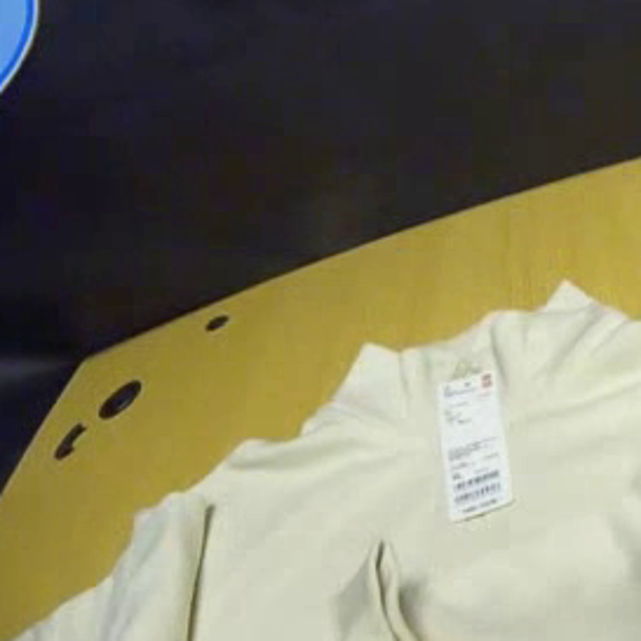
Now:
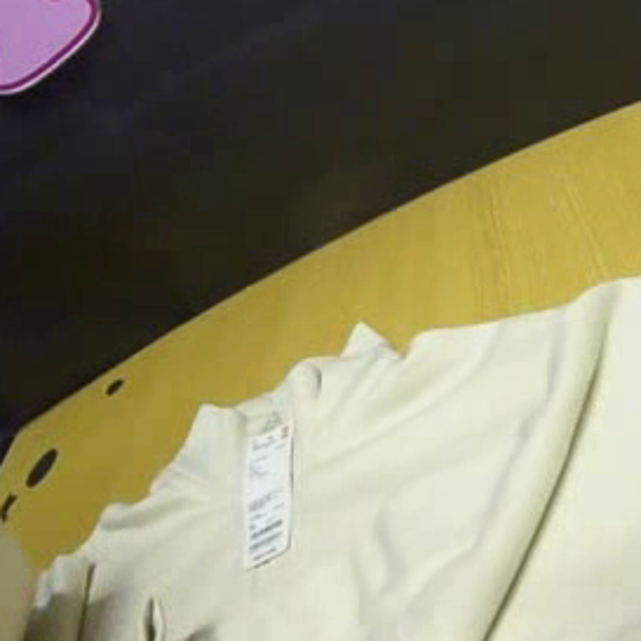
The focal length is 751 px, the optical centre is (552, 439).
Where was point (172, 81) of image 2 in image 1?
[383, 2]
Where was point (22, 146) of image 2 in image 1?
[199, 41]
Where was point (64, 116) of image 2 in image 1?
[258, 17]
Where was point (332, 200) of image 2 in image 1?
[507, 160]
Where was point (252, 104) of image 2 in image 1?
[460, 44]
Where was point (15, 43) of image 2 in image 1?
out of view
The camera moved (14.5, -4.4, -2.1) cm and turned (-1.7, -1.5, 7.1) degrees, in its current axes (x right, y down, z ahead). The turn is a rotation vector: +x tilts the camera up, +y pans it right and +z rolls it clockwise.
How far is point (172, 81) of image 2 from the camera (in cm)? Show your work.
Same point in image 1: (383, 2)
Lens distortion: too large to triangulate
Depth ≈ 48.6 cm
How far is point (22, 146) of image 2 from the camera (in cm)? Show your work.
Same point in image 1: (199, 41)
Lens distortion: too large to triangulate
Depth ≈ 47.7 cm
